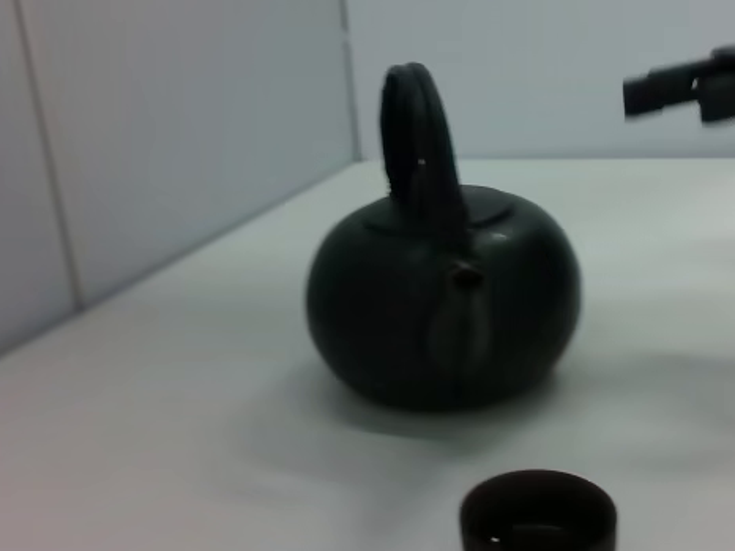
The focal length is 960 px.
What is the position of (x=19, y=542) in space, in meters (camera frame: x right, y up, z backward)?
(-0.137, -0.105, -0.385)

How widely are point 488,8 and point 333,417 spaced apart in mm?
524

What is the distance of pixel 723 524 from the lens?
1.130 feet

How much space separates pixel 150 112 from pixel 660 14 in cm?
43.2

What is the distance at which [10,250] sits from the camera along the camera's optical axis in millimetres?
579

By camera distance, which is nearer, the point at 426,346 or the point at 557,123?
the point at 426,346

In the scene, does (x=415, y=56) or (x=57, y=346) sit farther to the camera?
(x=415, y=56)

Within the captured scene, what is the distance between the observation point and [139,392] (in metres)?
0.51

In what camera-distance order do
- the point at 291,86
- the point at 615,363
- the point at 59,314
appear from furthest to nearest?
the point at 291,86 > the point at 59,314 > the point at 615,363

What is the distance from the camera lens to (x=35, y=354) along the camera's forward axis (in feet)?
1.89

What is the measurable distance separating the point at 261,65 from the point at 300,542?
513 mm

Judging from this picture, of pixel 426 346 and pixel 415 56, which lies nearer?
pixel 426 346

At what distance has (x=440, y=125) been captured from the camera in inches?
15.30

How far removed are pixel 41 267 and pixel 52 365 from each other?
7.6 centimetres

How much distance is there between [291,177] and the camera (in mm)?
852

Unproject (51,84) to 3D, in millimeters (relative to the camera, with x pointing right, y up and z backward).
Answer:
(-195, 118, -595)

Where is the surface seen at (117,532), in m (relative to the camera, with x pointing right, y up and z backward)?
(-0.098, -0.101, -0.383)

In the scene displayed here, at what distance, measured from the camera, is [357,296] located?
0.41m

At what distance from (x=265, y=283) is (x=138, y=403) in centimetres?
17.0

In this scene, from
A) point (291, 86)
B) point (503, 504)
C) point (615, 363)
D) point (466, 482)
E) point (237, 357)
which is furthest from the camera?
point (291, 86)

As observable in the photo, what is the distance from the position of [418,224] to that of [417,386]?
0.231ft

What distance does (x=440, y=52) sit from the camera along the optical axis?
892mm

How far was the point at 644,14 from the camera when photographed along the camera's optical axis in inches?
31.98
